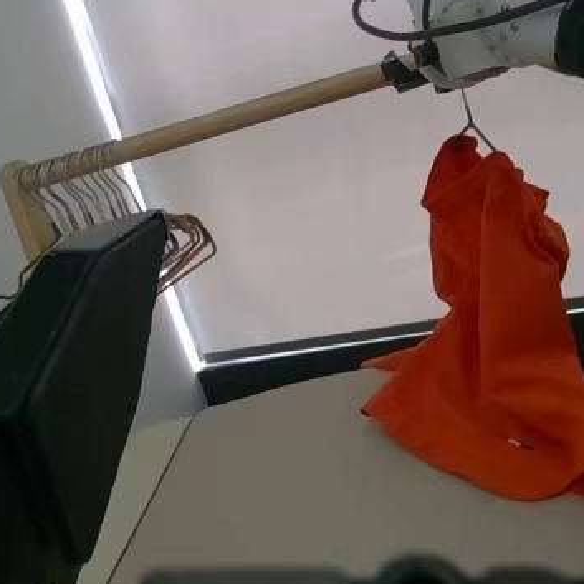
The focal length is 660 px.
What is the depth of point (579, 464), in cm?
43.7
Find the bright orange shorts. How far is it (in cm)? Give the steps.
Pixel: (498, 331)
Edges: (467, 481), (555, 222)
Apparent size = √((555 - 467)² + (481 - 222)²) = 274 px
True size ≈ 21.8 cm
Distance = focal length × true size / apparent size = 660 × 21.8 / 274 = 52.5 cm
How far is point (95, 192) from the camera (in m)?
0.726
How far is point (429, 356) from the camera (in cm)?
61.8
